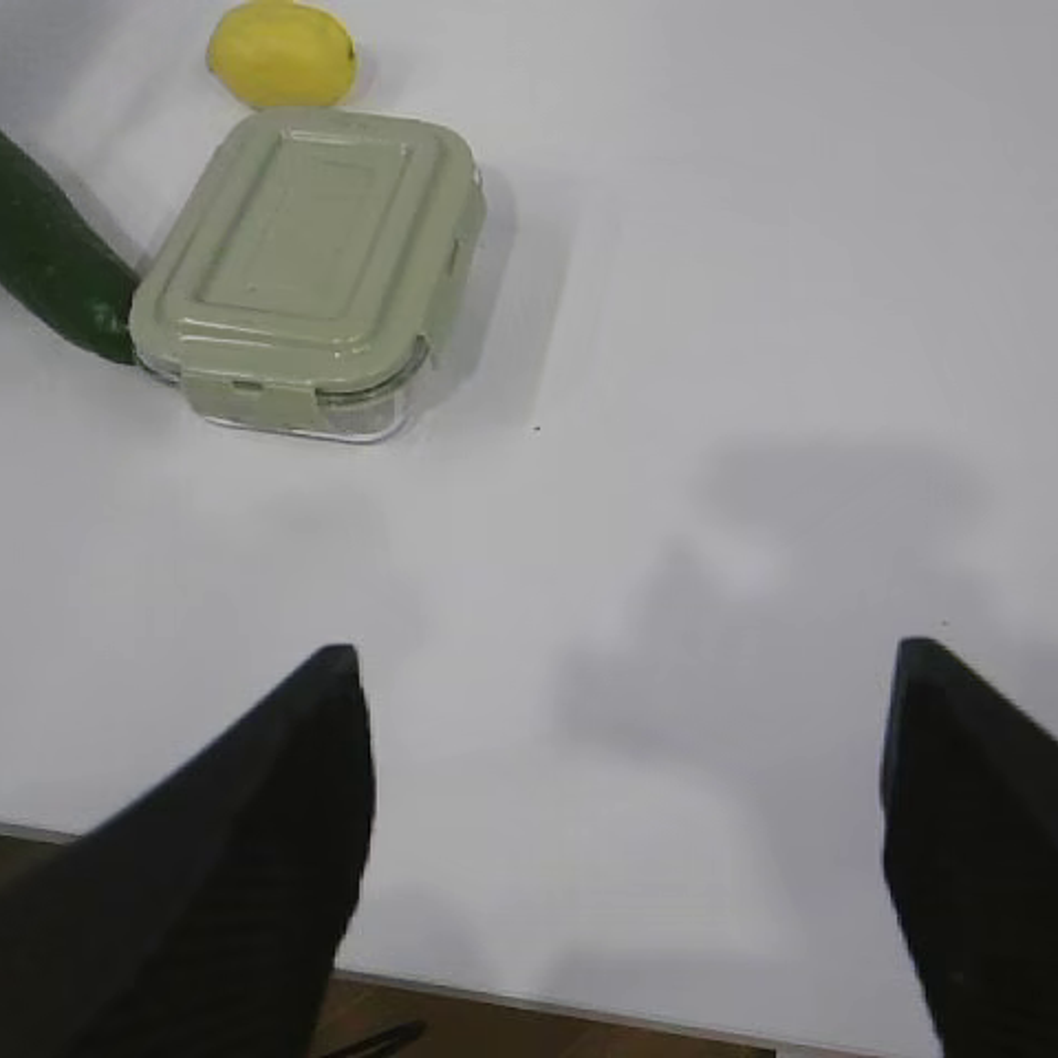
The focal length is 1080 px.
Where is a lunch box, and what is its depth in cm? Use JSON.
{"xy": [318, 265], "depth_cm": 38.0}
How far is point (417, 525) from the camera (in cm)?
38.6
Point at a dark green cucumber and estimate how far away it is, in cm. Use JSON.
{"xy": [23, 234], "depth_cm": 41.0}
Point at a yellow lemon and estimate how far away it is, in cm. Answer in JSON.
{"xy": [283, 56], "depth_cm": 48.4}
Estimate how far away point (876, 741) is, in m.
0.345
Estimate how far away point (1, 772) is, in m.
0.332
